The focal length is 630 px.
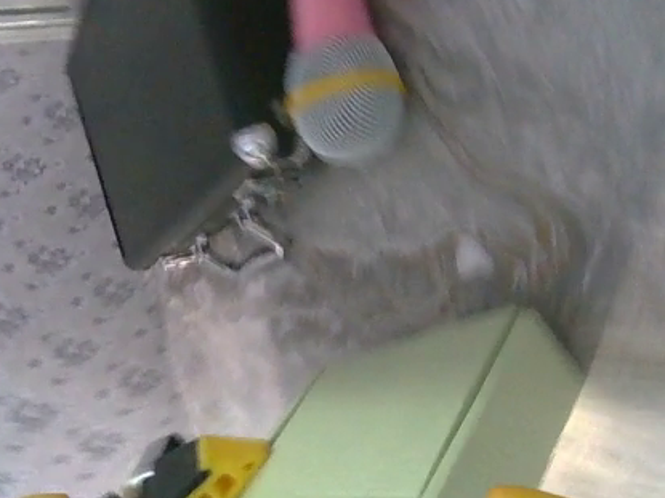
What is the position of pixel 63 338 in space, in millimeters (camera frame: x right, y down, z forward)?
(-321, 107, 715)

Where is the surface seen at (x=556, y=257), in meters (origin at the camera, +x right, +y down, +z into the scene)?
(0.086, 0.003, 0.250)

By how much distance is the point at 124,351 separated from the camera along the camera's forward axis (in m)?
0.75

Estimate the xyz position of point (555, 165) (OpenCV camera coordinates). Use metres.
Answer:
(0.082, -0.031, 0.242)

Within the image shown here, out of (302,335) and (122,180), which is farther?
(122,180)

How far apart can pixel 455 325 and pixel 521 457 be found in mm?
76

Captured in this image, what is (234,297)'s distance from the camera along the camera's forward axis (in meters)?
0.52

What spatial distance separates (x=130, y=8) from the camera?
385mm

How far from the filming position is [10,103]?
0.74 metres

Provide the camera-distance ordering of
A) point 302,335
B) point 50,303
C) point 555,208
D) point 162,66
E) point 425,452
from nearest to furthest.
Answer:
point 425,452 < point 555,208 < point 162,66 < point 302,335 < point 50,303

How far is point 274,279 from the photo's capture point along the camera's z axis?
17.84 inches

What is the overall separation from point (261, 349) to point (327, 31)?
28.7 centimetres

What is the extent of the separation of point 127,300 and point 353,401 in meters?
0.53

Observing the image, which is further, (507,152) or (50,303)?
(50,303)

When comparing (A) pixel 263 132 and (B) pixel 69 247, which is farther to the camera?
(B) pixel 69 247

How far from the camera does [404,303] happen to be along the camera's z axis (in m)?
0.33

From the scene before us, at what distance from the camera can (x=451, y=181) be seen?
0.29 meters

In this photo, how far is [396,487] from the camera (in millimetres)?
217

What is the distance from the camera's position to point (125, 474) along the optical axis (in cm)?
71.6

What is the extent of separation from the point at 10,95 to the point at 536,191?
2.311 ft

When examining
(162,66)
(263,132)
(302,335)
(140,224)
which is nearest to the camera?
(263,132)

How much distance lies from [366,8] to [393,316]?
0.512 feet

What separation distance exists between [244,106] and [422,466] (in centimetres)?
18.3
